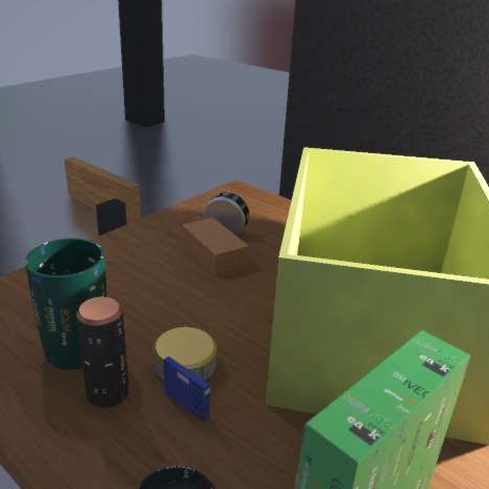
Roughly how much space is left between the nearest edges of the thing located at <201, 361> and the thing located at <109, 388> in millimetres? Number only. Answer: 41
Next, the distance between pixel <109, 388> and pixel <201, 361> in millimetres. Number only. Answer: 120
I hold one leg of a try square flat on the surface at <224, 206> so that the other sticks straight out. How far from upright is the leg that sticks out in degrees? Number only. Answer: 89
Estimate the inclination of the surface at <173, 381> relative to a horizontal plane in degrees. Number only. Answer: 90
